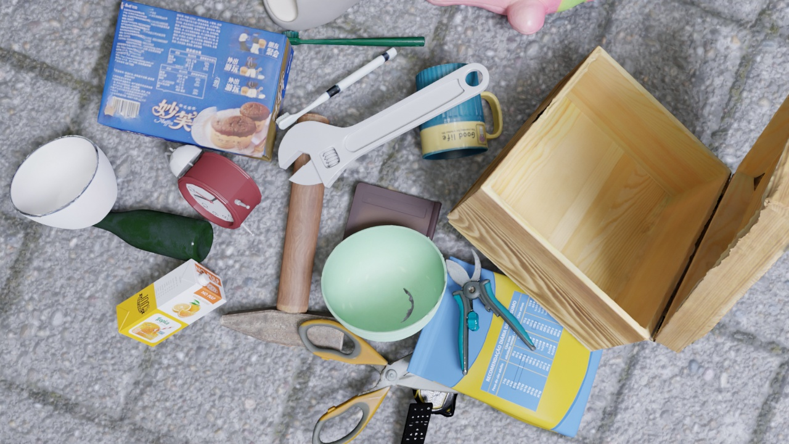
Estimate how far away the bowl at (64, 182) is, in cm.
69.6
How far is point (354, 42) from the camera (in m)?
0.735
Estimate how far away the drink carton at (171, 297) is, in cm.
70.6
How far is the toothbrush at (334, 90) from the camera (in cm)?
72.7
